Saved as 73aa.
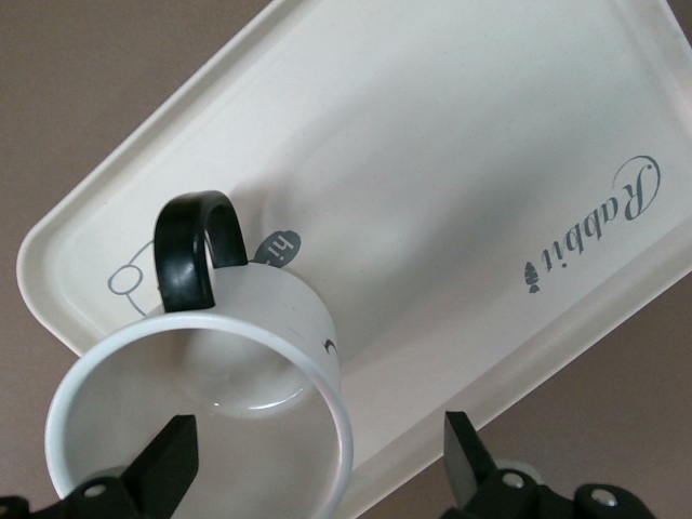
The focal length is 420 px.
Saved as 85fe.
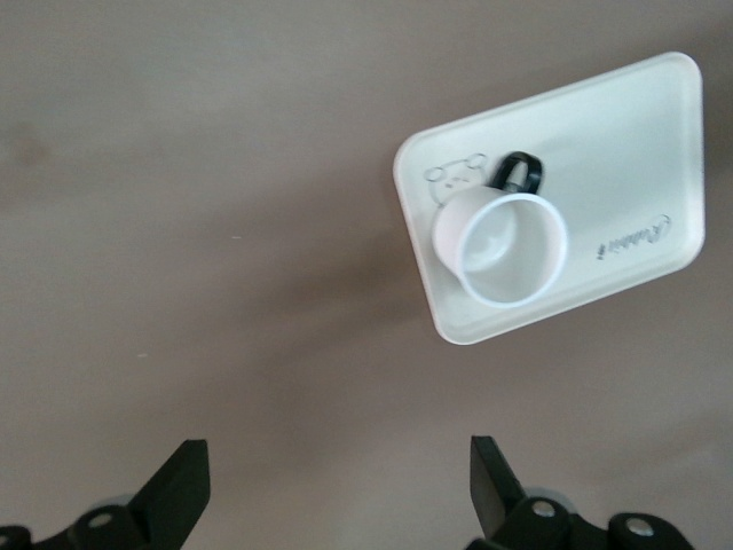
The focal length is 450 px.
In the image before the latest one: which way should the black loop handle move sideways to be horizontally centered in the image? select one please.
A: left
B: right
B
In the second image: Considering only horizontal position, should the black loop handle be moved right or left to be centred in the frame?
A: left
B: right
A
